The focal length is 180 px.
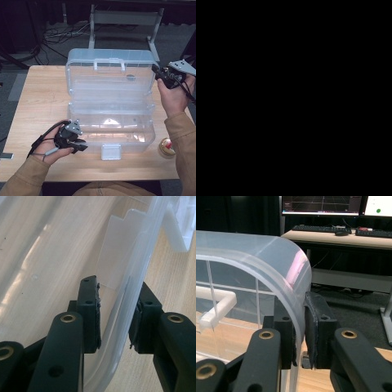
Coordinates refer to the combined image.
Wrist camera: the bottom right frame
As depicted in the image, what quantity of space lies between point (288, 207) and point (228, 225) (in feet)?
1.66

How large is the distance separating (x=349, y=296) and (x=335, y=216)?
92.6 cm

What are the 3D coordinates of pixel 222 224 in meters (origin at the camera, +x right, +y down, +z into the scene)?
(-0.575, -0.561, 1.386)

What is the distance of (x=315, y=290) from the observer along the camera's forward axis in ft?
6.96

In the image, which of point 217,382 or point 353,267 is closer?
point 217,382

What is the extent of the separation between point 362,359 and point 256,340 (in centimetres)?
3.8

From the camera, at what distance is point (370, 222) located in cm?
147.8

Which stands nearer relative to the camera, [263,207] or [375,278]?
[375,278]

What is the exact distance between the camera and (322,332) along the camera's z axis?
3.09 inches

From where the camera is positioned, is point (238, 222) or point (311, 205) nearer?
point (311, 205)

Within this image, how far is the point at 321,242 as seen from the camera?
3.370 feet

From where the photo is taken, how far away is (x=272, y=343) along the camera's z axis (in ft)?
0.21

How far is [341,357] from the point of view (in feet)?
0.22

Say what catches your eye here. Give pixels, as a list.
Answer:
- curved lid wall [290,282]

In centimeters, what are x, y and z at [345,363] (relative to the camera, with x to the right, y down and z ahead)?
(1.8, 2.4, 6.2)

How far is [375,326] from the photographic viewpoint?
5.185ft

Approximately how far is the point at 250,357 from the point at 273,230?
76.36 inches

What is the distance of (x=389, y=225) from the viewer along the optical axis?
1.46m
